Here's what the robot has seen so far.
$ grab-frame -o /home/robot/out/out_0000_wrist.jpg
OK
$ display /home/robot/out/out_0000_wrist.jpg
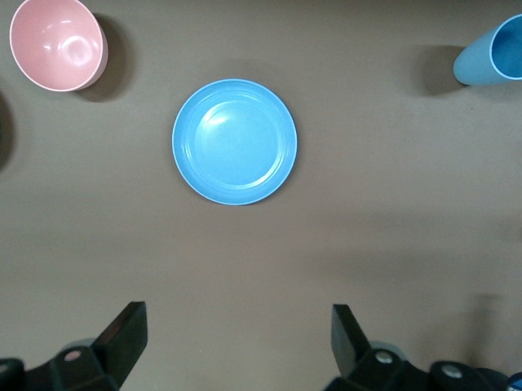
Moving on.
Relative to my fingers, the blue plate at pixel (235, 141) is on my left.
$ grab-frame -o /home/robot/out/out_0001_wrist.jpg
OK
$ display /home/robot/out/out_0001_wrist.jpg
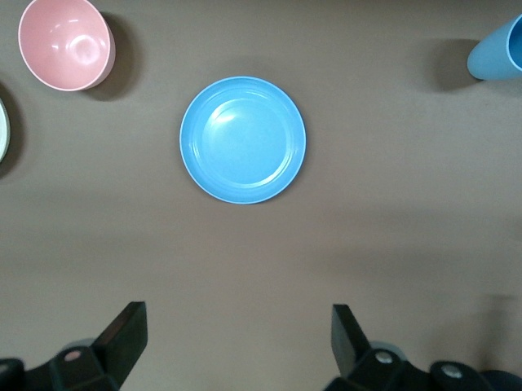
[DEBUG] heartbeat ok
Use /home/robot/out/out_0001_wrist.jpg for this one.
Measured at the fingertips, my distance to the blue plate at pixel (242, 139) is 384 mm.
